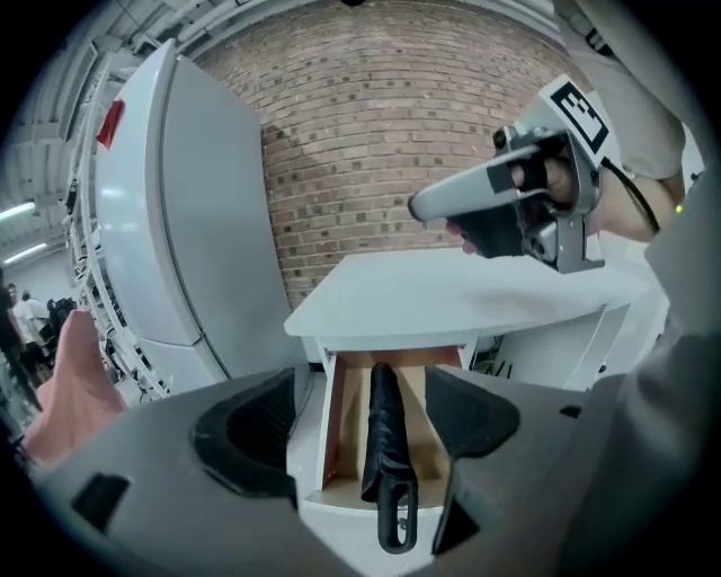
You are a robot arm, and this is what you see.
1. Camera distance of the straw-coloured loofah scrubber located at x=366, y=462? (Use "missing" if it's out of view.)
missing
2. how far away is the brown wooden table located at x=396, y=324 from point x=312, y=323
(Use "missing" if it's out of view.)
missing
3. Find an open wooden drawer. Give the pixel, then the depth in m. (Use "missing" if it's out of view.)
x=335, y=434, 0.286 metres
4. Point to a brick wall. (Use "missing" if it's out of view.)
x=371, y=148
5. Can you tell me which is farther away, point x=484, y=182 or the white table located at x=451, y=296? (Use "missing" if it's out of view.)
The white table located at x=451, y=296
